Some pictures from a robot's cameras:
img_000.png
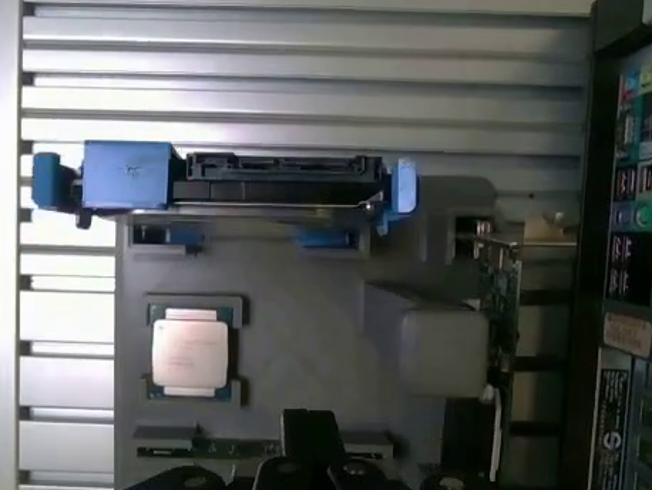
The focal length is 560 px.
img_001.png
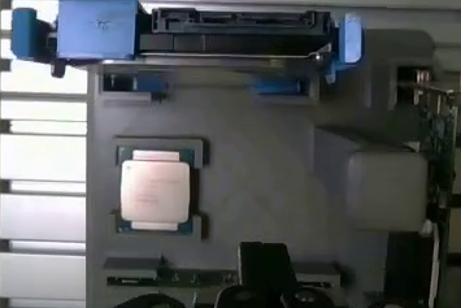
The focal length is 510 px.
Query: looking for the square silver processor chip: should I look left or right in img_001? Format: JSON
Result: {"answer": "left"}
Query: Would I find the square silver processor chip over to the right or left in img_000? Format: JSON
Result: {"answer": "left"}
